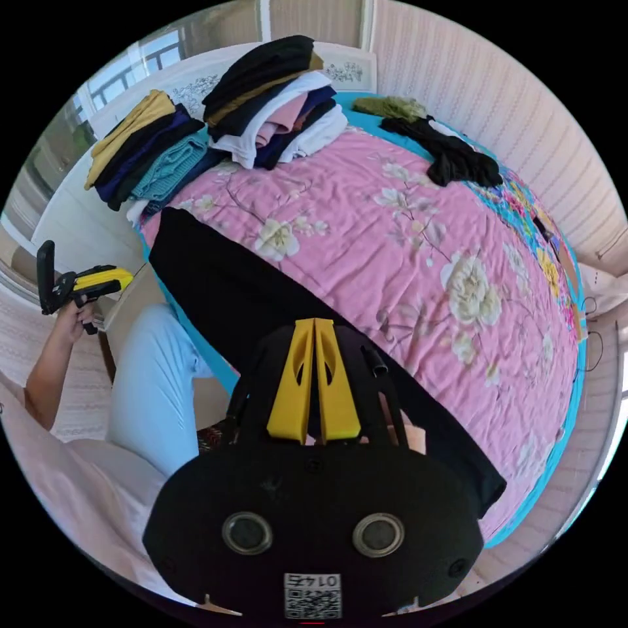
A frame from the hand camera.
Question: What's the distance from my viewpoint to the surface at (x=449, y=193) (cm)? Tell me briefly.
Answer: 34.4 centimeters, roughly.

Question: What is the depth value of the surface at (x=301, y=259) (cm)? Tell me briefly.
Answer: About 29.2 centimeters.

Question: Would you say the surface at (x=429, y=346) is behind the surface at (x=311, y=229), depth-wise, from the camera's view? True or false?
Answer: false

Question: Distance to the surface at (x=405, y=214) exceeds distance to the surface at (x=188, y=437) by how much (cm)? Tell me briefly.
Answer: The surface at (x=405, y=214) is farther by 6.7 centimeters.

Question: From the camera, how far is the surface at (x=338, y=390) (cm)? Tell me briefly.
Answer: It's about 7.2 centimeters away.

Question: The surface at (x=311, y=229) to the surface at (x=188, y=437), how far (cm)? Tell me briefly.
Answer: Estimated: 46.1 centimeters.

